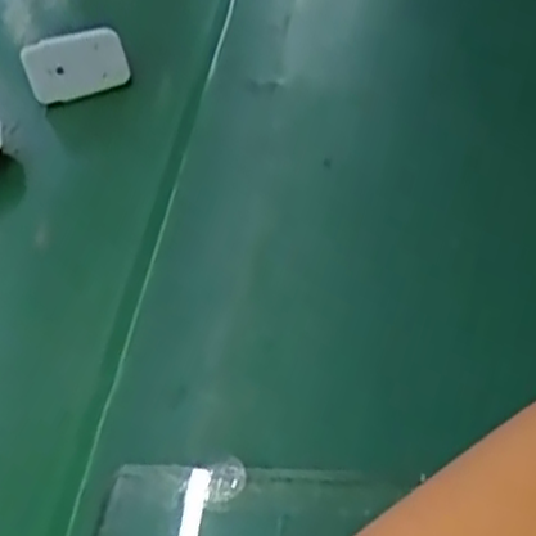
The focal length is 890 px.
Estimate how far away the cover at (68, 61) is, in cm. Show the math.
Endpoints: (27, 79), (124, 50)
Real size ≈ 7.3 cm
Size in the image = √((124 − 27)² + (79 − 50)²) = 101 px
Distance from the camera = focal length × real size ÷ size in the image = 890 × 7.3 ÷ 101 = 64.3 cm
